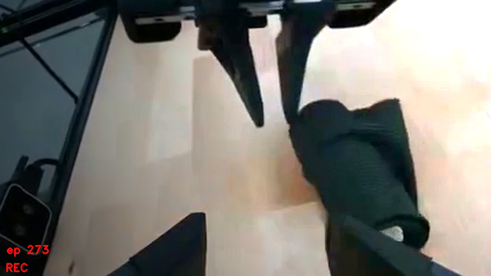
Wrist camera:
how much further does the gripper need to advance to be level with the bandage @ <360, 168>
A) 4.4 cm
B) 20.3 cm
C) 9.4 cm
C
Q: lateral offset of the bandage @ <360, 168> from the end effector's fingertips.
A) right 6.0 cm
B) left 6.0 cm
A
